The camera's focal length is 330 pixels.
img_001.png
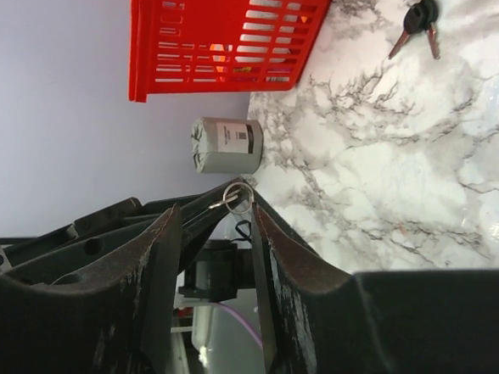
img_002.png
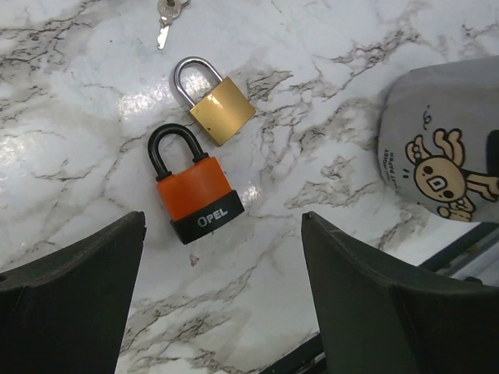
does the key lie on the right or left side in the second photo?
left
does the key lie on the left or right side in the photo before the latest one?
right
